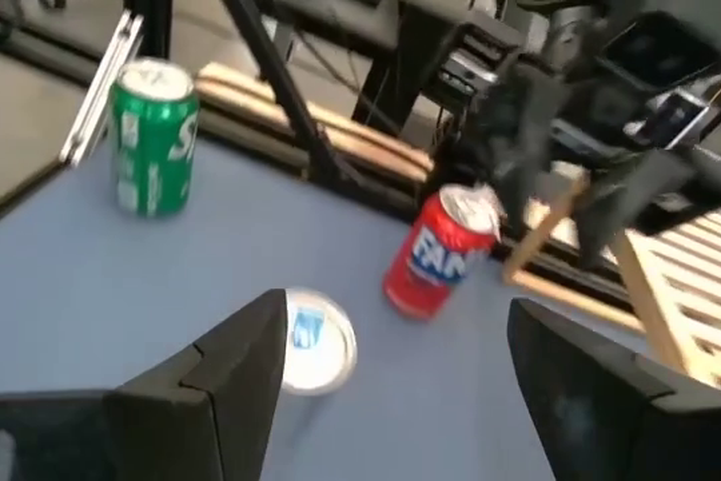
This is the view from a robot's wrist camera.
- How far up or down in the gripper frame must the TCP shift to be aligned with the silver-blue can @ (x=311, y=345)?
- down by 60 mm
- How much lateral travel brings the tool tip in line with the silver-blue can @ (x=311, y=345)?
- left by 34 mm
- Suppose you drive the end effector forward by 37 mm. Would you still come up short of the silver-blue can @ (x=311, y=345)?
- yes
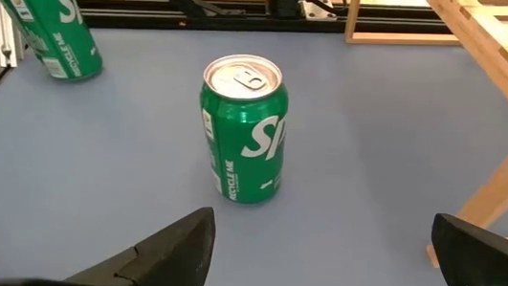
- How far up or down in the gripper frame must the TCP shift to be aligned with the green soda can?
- up by 8 mm
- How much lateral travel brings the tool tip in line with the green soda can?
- left by 48 mm
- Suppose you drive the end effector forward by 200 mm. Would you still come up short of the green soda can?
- no
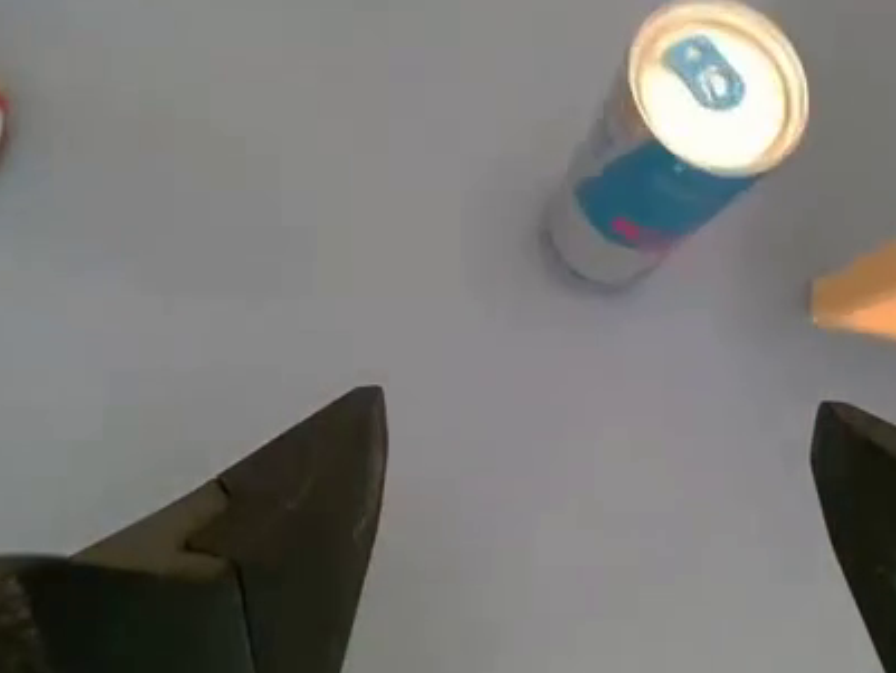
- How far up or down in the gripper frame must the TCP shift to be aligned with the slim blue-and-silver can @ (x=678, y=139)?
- up by 30 mm
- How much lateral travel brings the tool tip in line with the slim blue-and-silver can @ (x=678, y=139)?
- right by 26 mm
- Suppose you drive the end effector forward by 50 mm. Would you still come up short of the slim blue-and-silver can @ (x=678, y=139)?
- yes
